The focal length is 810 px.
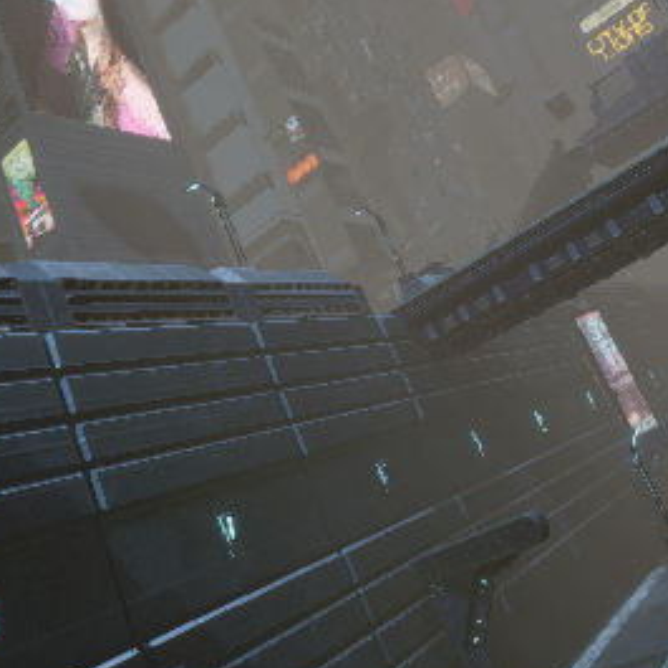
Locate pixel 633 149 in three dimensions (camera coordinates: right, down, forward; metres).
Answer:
(18.87, -11.66, 48.87)

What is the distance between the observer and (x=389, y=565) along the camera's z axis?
67.0 ft

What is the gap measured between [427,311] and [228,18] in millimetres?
51265

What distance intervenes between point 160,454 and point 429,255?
208 feet

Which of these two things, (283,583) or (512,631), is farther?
(512,631)

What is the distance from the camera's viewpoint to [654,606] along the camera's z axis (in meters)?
27.4

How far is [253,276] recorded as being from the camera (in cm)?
2284

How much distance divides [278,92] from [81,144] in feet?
107

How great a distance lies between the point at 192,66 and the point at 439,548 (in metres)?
55.9

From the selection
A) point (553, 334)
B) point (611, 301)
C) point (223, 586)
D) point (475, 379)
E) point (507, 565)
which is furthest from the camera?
point (611, 301)

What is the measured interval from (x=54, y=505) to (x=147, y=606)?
254 centimetres

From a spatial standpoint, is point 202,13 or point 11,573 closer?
point 11,573

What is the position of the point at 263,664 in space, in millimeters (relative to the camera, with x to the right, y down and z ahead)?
(-1298, 6272, 16126)

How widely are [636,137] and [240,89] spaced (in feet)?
110

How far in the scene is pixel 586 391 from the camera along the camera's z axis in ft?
122

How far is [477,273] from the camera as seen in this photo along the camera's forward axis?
2657cm

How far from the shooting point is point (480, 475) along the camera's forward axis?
26244 millimetres

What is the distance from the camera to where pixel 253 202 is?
63.6 m

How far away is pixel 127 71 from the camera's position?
46904 mm

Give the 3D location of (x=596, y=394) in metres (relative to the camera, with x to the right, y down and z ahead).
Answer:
(12.58, 2.72, 38.12)

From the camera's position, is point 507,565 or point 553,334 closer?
point 507,565

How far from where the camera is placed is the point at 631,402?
40.1 m

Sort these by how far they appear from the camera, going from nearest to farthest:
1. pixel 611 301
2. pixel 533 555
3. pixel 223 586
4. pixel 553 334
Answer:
pixel 223 586
pixel 533 555
pixel 553 334
pixel 611 301
